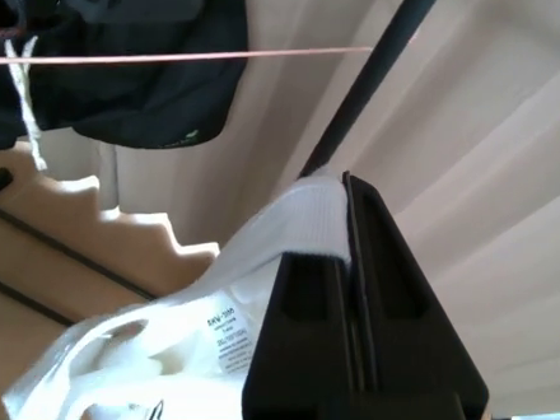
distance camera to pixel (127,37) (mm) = 496
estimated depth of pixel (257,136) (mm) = 948
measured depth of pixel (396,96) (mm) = 706
